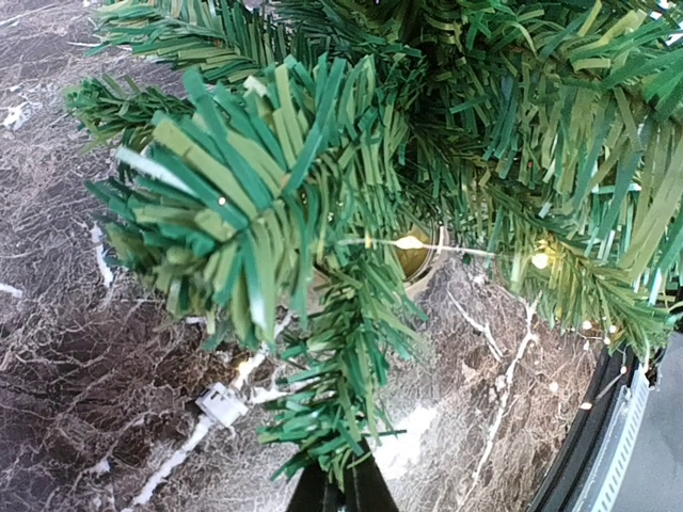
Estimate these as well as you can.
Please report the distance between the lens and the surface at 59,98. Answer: 20.2 centimeters
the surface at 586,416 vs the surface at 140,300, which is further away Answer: the surface at 586,416
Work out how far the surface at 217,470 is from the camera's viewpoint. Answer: 15.7 centimeters
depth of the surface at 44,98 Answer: 19.7 centimeters
